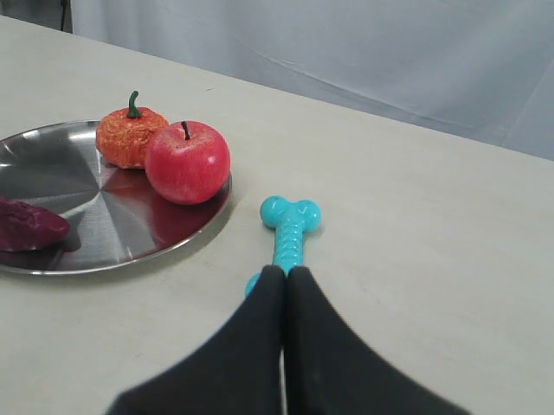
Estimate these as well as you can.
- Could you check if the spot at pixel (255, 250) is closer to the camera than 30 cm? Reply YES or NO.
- NO.
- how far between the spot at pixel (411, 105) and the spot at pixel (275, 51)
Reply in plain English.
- Going straight from the spot at pixel (411, 105) to the spot at pixel (275, 51) covers 35.4 cm.
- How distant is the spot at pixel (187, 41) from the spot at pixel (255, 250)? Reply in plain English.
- The estimated distance from the spot at pixel (187, 41) to the spot at pixel (255, 250) is 88.5 cm.
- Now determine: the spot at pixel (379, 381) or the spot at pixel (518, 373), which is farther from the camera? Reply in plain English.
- Of the spot at pixel (379, 381) and the spot at pixel (518, 373), the one with the larger depth is the spot at pixel (518, 373).
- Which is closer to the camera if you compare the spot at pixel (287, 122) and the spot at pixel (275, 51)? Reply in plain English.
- Of the spot at pixel (287, 122) and the spot at pixel (275, 51), the shallower in depth is the spot at pixel (287, 122).
